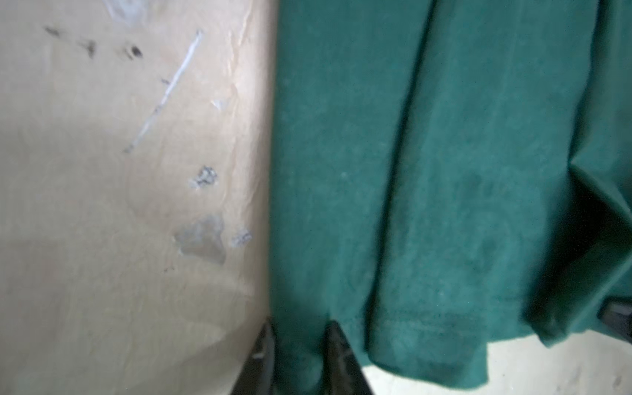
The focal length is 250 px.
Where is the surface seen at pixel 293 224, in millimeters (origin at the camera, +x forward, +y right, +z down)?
(88, -9, 9)

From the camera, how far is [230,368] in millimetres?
94

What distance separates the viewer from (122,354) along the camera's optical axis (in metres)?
0.079

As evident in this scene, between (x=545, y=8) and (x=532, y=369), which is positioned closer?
(x=545, y=8)

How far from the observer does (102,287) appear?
0.242 ft

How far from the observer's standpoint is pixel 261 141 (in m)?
0.084

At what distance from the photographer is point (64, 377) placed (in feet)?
0.242

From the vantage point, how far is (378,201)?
0.099 meters

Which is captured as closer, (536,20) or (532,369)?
(536,20)

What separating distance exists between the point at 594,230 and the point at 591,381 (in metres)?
0.141

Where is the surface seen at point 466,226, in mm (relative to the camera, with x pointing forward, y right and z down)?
(115, 66, 12)

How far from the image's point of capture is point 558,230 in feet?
0.474

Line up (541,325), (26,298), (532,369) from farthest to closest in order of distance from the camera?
(532,369)
(541,325)
(26,298)

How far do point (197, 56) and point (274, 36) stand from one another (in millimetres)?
25

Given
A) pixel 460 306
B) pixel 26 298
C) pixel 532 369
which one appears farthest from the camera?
pixel 532 369

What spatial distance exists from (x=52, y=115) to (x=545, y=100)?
19.7 centimetres

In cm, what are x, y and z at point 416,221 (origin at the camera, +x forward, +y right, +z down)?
(10.2, 3.9, 0.9)

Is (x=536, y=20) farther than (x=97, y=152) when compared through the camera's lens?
Yes

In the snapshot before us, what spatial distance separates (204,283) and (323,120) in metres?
0.067

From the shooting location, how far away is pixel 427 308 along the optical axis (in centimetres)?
10.5

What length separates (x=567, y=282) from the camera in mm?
140

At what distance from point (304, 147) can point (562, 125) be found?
0.464ft
